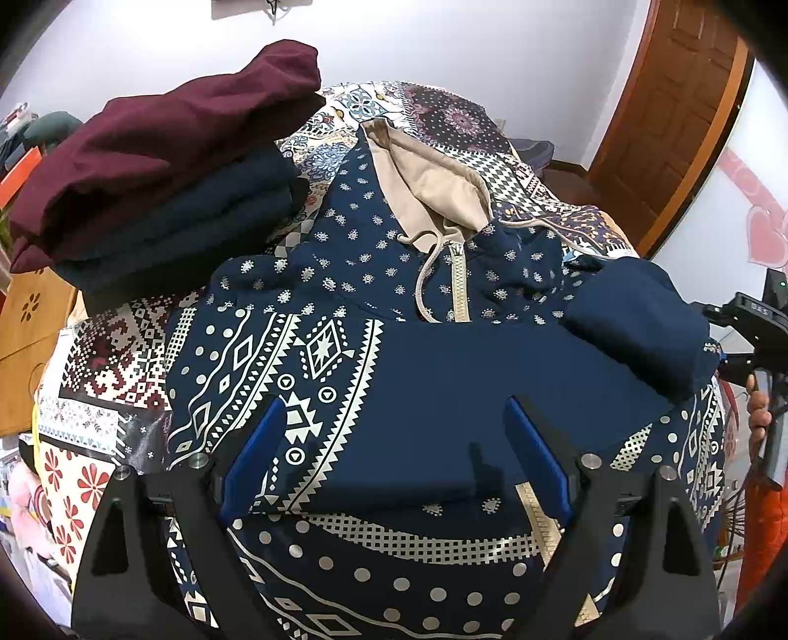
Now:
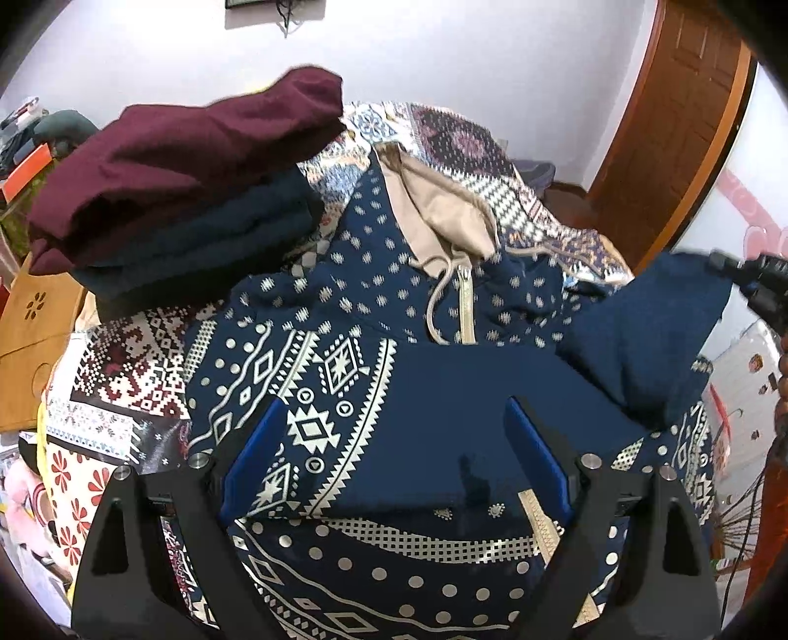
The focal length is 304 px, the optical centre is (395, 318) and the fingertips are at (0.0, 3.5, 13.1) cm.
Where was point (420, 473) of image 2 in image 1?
[409, 464]
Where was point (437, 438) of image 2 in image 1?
[427, 426]
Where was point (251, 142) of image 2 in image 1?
[220, 118]
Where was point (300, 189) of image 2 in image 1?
[280, 166]
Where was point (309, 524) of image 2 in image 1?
[288, 519]
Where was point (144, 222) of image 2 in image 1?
[120, 211]
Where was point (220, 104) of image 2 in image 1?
[189, 85]
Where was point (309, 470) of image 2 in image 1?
[289, 461]
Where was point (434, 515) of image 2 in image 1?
[422, 510]
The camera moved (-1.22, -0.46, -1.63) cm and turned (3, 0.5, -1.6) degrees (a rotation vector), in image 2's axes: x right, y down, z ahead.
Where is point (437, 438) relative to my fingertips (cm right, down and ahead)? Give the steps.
In image 1: (427, 426)
Lens distortion: too large to triangulate
Depth by eye ≈ 19.8 cm
Right of the camera ≈ 2.9 cm
Down from the camera ≈ 8.4 cm
Offset = (right, down, depth) - fingertips = (2.9, 8.4, 19.8) - (0.0, 3.5, 13.1) = (2.9, 4.9, 6.7) cm
Between the fingers? no
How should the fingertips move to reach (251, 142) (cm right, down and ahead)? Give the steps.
In image 1: (220, 118)
Lens distortion: too large to triangulate
Depth by eye ≈ 15.2 cm
Right of the camera ≈ -9.1 cm
Down from the camera ≈ -11.1 cm
Offset = (right, down, depth) - fingertips = (-9.1, -11.1, 15.2) - (0.0, 3.5, 13.1) = (-9.1, -14.6, 2.1) cm
Between the fingers? no
